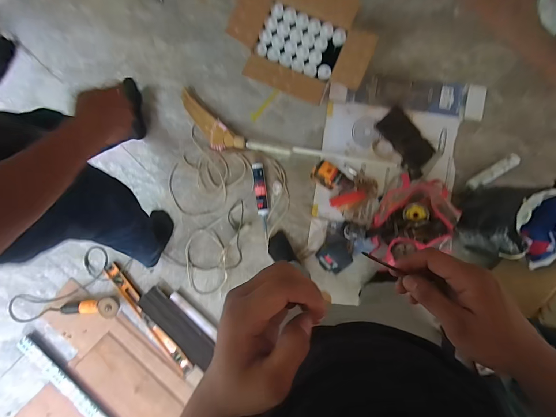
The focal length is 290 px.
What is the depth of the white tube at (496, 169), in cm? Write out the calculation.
Endpoints: (468, 187), (519, 156)
True span ≈ 25.2 cm
Span in pixels = √((519 − 468)² + (187 − 156)²) = 60 px
Distance = focal length × true span / span in pixels = 290 × 25.2 / 60 = 121.8 cm
